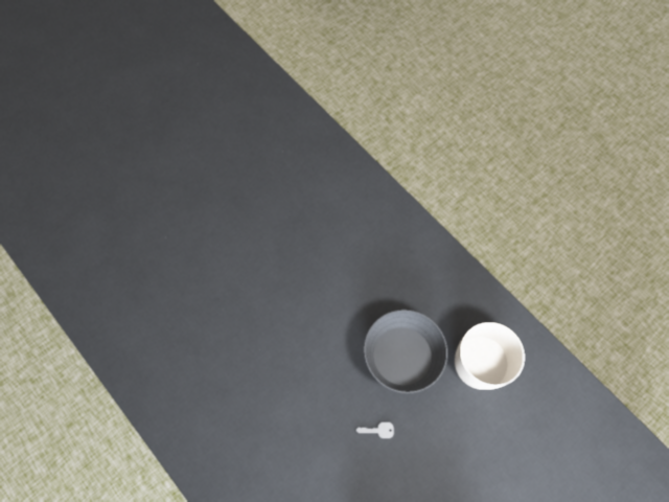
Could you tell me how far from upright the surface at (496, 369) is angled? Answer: 90°
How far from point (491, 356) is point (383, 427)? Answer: 0.192 meters
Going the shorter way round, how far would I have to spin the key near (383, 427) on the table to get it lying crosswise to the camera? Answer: 0°
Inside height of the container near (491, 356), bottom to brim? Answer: 0.062 meters
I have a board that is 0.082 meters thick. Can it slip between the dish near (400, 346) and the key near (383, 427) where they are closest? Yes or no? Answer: No
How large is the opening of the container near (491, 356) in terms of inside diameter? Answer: 0.085 meters
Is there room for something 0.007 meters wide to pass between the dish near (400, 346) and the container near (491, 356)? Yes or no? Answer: Yes
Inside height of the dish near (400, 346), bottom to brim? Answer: 0.040 meters
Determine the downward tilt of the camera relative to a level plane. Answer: 69°
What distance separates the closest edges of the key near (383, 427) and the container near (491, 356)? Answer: 0.121 meters
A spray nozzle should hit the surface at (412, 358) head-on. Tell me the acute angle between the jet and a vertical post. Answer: 0°
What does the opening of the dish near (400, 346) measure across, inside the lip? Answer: 0.115 meters
